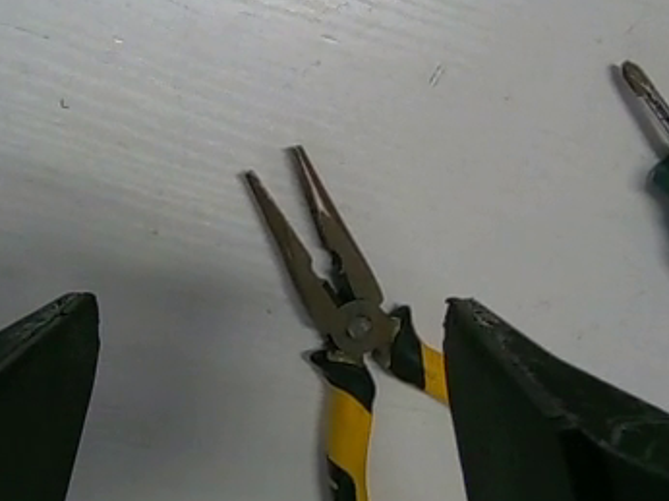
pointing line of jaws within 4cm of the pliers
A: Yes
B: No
B
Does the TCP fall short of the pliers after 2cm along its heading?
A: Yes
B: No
A
